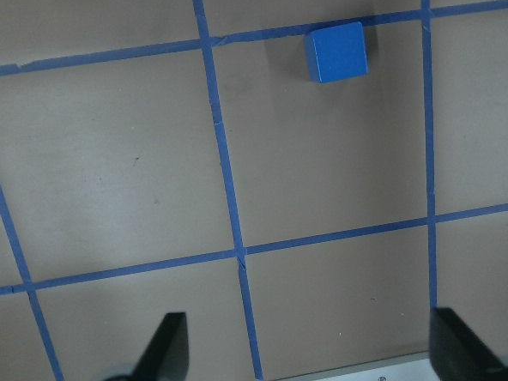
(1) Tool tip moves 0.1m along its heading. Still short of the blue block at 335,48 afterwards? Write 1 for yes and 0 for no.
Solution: 1
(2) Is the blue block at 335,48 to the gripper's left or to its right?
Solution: right
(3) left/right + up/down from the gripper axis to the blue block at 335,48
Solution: right 0.043m and up 0.157m
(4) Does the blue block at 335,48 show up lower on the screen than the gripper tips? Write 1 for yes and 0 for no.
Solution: 0
